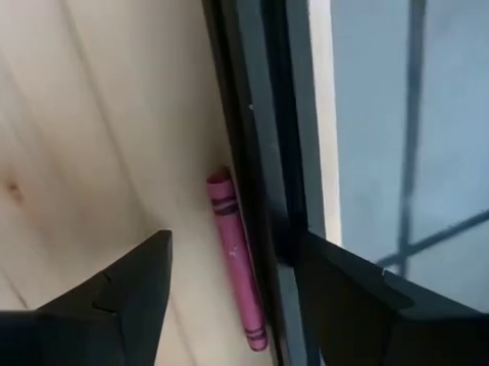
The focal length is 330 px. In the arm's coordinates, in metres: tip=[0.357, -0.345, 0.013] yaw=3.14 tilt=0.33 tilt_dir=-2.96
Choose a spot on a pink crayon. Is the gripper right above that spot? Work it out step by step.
Pink crayon: pixel (218, 183)
Spot straight below the gripper: (235, 241)
Error right in the image ≈ -0.007 m
Error up in the image ≈ 0.021 m
Image right, in the arm's axes = (cos(yaw), sin(yaw)) = (cos(3.14), sin(3.14)) = (-1.000, 0.002)
Image up, in the arm's axes = (-sin(yaw), cos(yaw)) = (-0.002, -1.000)
Move = error right * image right + error up * image up = -0.007 * (-1.000, 0.002) + 0.021 * (-0.002, -1.000) = (0.007, -0.021) m
New position = tip + move = (0.357, -0.345) + (0.007, -0.021) = (0.364, -0.366) m
Length of the move = sqrt(0.007^2 + (-0.021)^2) = 0.022 m
Lined up (within 0.02 m)? 0.022 >= 0.02, so no
